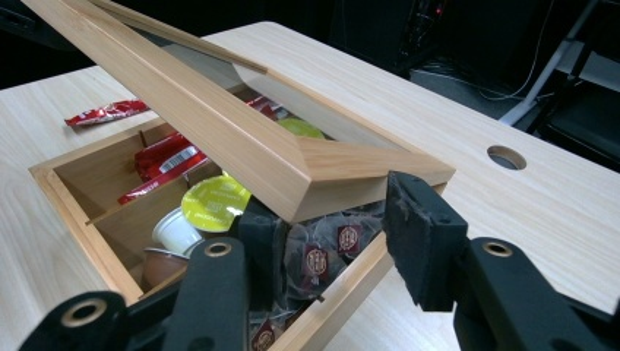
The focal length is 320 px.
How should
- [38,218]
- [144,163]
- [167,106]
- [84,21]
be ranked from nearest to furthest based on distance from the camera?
[167,106]
[84,21]
[144,163]
[38,218]

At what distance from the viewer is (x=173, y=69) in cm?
11.6

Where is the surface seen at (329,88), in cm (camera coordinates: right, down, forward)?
(3.2, -13.8, 50.5)

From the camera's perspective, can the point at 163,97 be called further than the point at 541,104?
No

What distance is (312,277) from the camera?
19.8 cm

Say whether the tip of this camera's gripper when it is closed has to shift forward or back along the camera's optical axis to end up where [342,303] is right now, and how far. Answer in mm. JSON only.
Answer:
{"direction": "forward", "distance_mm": 75}

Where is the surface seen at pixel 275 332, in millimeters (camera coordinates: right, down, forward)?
(-22, 102, 204)

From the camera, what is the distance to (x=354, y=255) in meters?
0.220

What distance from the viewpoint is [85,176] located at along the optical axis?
0.256 meters

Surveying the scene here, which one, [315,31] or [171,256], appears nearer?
[171,256]

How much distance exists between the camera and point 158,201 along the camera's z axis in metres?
0.234

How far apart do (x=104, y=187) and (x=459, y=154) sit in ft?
1.317

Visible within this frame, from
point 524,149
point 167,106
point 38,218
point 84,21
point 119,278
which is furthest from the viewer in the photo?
point 524,149

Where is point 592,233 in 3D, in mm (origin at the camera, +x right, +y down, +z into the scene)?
(303, 62, 337)

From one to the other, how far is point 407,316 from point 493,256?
21.8 centimetres

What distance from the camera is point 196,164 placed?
257 millimetres

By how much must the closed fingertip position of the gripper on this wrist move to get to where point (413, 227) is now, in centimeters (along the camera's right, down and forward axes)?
(1.7, 0.6, -3.4)

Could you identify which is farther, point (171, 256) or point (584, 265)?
point (584, 265)

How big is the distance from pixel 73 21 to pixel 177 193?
5.06 inches

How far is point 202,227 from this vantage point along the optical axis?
200mm

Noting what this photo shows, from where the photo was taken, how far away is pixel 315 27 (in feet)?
5.570

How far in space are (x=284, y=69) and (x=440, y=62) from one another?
6.347 ft

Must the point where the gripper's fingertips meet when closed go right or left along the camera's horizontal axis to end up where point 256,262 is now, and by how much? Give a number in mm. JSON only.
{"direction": "left", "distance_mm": 21}

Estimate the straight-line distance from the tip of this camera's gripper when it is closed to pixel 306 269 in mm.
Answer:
101

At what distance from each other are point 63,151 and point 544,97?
2.198 meters

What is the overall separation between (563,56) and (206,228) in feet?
6.585

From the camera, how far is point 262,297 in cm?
7.5
